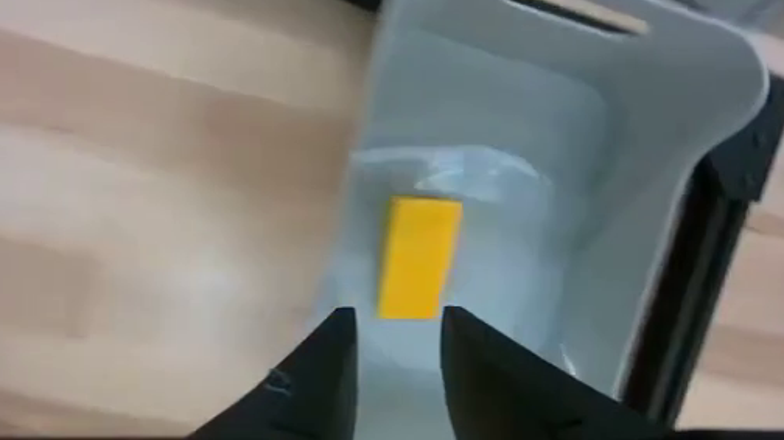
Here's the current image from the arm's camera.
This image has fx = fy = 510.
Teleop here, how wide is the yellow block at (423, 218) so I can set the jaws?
Around 31 mm
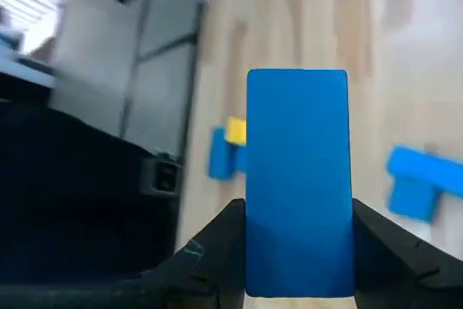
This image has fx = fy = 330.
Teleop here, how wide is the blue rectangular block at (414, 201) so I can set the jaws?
Around 37 mm
